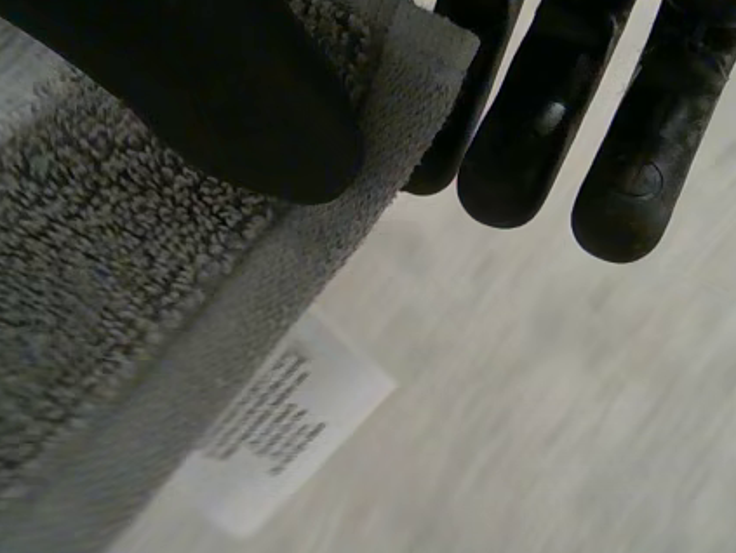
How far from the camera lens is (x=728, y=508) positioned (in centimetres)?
56.5

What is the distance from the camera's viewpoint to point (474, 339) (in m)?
0.565

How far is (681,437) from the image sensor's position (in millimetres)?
569

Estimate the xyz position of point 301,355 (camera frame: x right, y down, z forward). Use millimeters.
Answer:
(-52, 62, 553)

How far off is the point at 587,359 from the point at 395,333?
0.163m

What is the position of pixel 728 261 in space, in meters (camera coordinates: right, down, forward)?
(0.321, -0.013, 0.594)

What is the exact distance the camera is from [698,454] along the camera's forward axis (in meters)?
0.569

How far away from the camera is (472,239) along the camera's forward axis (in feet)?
1.891

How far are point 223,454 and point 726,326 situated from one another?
0.436m

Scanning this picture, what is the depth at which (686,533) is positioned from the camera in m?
0.560

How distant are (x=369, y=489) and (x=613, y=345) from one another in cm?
23.5

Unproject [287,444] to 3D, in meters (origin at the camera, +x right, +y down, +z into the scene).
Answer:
(-0.062, 0.130, 0.544)

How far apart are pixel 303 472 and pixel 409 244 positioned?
20.0 cm

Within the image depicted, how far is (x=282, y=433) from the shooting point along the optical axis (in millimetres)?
544

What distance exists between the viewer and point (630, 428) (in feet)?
1.861

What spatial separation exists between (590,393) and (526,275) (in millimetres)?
112

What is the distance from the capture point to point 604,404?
568mm

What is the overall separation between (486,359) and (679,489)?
19.5 cm
